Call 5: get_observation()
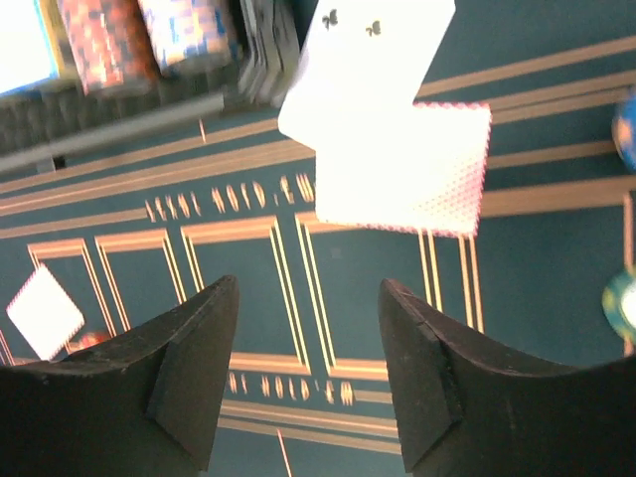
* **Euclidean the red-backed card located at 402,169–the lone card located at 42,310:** 0.364 metres
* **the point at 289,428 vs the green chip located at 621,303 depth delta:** 0.109 metres
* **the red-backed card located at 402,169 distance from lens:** 0.204 metres
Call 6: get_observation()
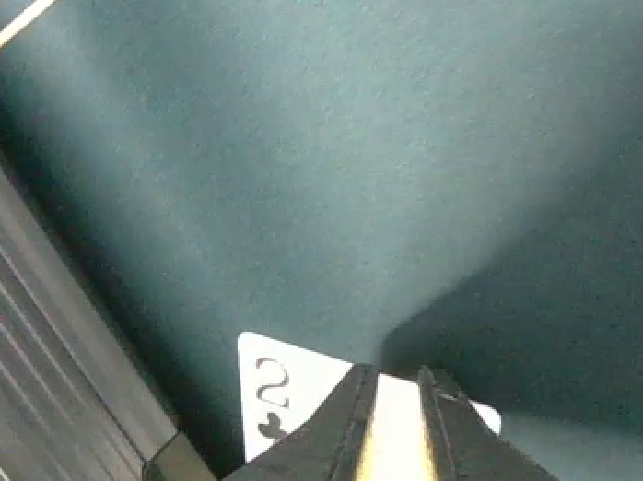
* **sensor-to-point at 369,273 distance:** 0.144 metres
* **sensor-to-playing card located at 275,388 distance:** 0.169 metres
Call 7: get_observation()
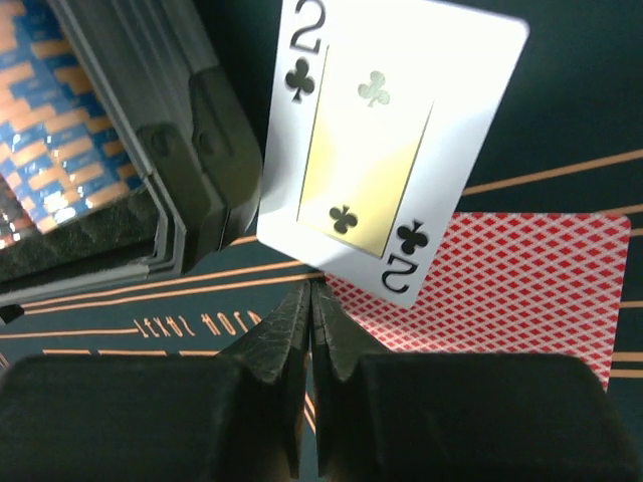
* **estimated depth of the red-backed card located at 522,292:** 0.114 metres
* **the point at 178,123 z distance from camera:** 0.099 metres
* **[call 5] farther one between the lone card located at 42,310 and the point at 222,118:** the lone card located at 42,310
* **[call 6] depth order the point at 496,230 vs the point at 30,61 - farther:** the point at 30,61
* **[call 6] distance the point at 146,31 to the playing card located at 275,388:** 0.081 metres
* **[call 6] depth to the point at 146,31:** 0.147 metres
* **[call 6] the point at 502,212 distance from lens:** 0.125 metres
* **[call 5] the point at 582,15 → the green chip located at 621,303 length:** 0.129 metres
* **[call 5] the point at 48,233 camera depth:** 0.333 metres
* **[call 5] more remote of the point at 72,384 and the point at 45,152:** the point at 45,152
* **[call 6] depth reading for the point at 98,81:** 0.158 metres
